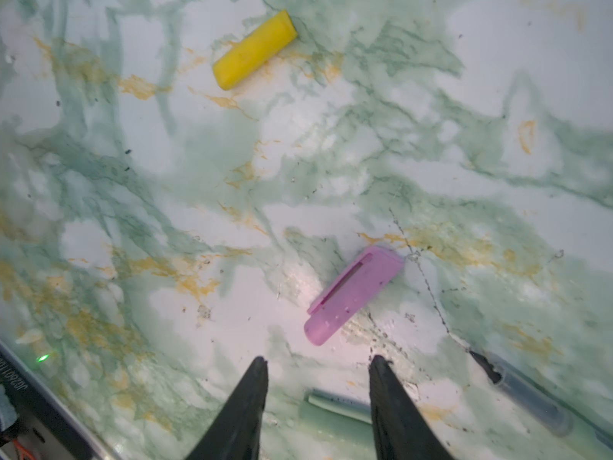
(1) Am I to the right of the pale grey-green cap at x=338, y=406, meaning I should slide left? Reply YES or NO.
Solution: NO
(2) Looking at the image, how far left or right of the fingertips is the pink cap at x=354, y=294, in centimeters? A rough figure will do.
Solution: 2 cm to the right, approximately.
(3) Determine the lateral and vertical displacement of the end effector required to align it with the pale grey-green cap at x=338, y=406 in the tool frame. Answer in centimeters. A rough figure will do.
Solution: In the end effector's frame, pointing the fingers straight at the pale grey-green cap at x=338, y=406 calls for a shift of 1 cm to the right and 6 cm down.
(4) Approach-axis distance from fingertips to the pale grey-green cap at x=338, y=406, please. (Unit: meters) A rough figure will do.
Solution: The pale grey-green cap at x=338, y=406: 0.02 m.
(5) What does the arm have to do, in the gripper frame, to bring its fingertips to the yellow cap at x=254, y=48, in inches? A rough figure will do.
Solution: The TCP reaches the yellow cap at x=254, y=48 after a tool-frame translation of 1 in to the left, 4 in up and 3 in forward.
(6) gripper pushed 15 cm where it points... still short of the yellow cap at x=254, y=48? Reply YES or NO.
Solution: NO
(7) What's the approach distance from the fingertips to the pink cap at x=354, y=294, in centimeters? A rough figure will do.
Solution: 3 cm along the approach axis.
